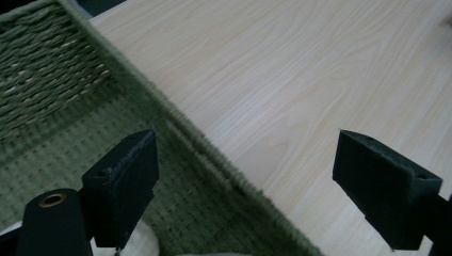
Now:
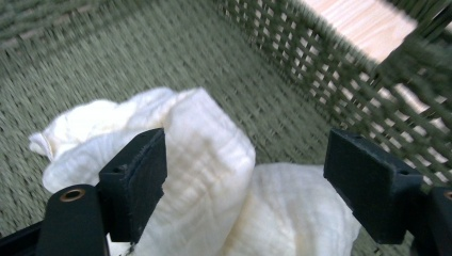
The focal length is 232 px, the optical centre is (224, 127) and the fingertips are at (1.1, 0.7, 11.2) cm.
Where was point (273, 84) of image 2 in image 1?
[187, 179]
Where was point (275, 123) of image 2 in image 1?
[188, 215]
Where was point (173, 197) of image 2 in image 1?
out of view
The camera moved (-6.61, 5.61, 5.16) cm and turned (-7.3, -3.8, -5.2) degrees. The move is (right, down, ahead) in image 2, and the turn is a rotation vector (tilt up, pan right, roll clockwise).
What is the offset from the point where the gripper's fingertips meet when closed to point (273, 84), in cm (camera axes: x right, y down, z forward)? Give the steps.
Same point in image 1: (187, 179)
Lens distortion: small
Without the rotation = (187, 179) rotated by (7.3, 3.8, 5.2) degrees = (200, 146)
Parallax in x = 200 − 273 = -73 px
Pixels from centre = 200 − 224 = -24 px
Depth = (focal length × move right − pixels from centre × move ahead) ÷ parallax = (232 × (-6.61) − (-24) × 5.16) ÷ (-73) = (-1533.52 − (-123.84)) ÷ (-73) = -1409.68 ÷ (-73) = 19.3 cm
Right of the camera = (x − centre x) × depth ÷ focal length = (273 − 224) × 19.3 ÷ 232 = 4.1 cm
Down from the camera = (y − centre y) × depth ÷ focal length = (84 − 127) × 19.3 ÷ 232 = -3.6 cm
From the fingertips = (right, down, depth) − fingertips = (4.1, -3.6, 19.3) − (1.1, 0.7, 11.2) = (3.0, -4.3, 8.1) cm
Would closing now pinch that exact spot? no
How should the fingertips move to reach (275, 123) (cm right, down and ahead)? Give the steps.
Same point in image 1: (188, 215)
Lens distortion: small
Without the rotation = (188, 215) rotated by (7.3, 3.8, 5.2) degrees = (199, 179)
Parallax in x = 199 − 275 = -76 px
Pixels from centre = 199 − 224 = -25 px
Depth = (focal length × move right − pixels from centre × move ahead) ÷ parallax = (232 × (-6.61) − (-25) × 5.16) ÷ (-76) = (-1533.52 − (-129)) ÷ (-76) = -1404.52 ÷ (-76) = 18.5 cm
Right of the camera = (x − centre x) × depth ÷ focal length = (275 − 224) × 18.5 ÷ 232 = 4.1 cm
Down from the camera = (y − centre y) × depth ÷ focal length = (123 − 127) × 18.5 ÷ 232 = -0.3 cm
From the fingertips = (right, down, depth) − fingertips = (4.1, -0.3, 18.5) − (1.1, 0.7, 11.2) = (3.0, -1.0, 7.3) cm
Would closing now pinch that exact spot? no
